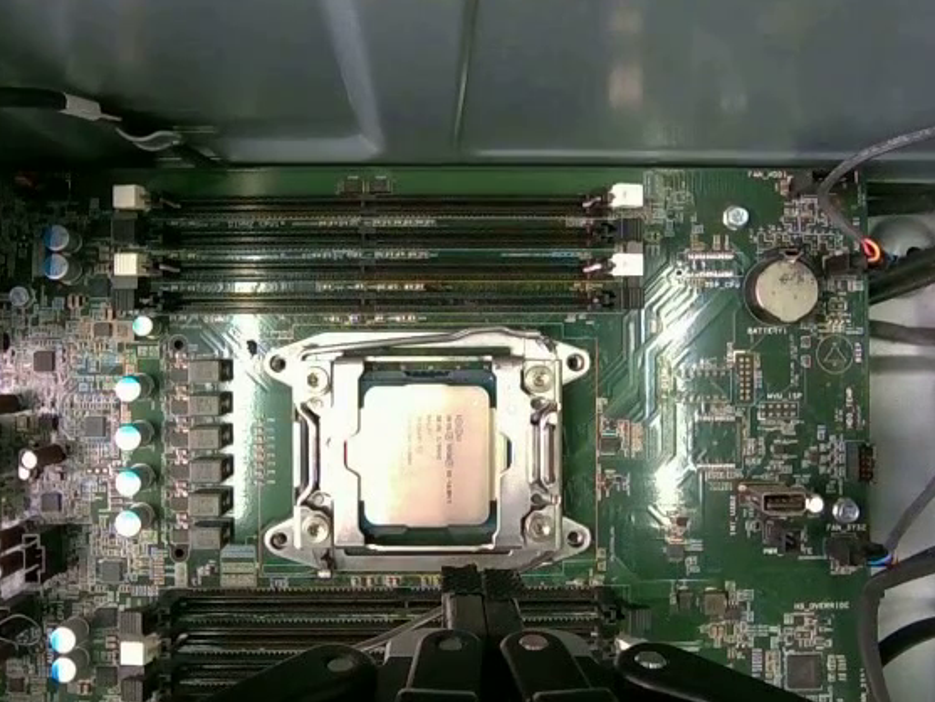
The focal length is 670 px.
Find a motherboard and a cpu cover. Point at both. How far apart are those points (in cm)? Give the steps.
Motherboard: pixel (712, 413), depth ≈ 21.2 cm
Cpu cover: pixel (425, 377), depth ≈ 20.7 cm
Difference across the image ≈ 9.3 cm
Depth difference = 21.2 − 20.7 = 0.5 cm
Total distance = √(difference across the image² + depth difference²) = √(9.3² + 0.5²) = 9.3 cm
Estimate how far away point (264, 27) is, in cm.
13.1
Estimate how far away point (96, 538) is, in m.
0.210
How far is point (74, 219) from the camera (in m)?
0.211
